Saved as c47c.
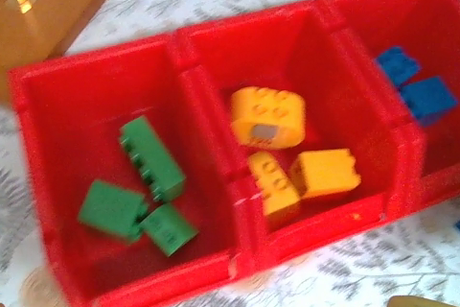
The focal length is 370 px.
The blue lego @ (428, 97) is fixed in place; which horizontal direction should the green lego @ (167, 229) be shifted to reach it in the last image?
Right.

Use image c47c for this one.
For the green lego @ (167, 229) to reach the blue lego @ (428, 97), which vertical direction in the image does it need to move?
Up.

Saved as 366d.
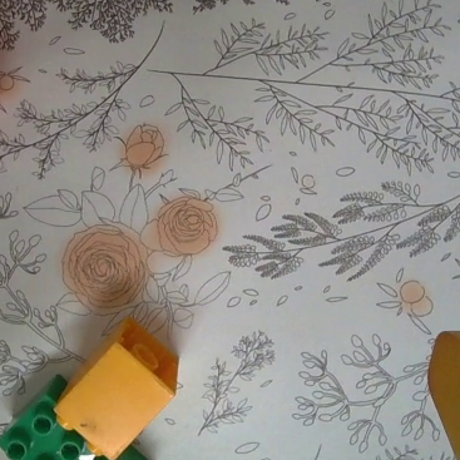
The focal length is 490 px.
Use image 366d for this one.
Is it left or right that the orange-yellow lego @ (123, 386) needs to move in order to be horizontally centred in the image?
Right.

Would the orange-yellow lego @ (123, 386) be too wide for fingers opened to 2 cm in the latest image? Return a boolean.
True

